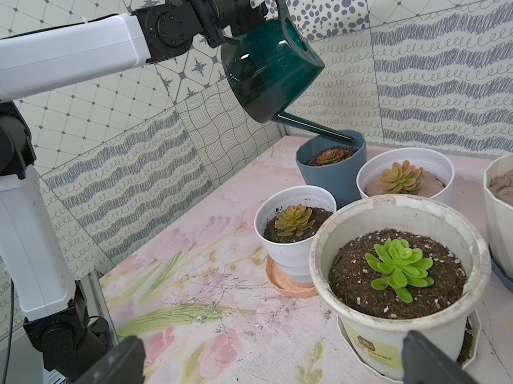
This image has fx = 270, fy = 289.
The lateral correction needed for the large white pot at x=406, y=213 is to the right.
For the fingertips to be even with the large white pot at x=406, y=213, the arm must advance 22.8 cm.
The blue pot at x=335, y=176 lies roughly 42.1 cm from the fingertips.
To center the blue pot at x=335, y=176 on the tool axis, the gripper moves 11.7 cm to the right and 10.7 cm down.
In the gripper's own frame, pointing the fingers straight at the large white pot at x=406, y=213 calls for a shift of 16.7 cm to the right and 8.4 cm down.
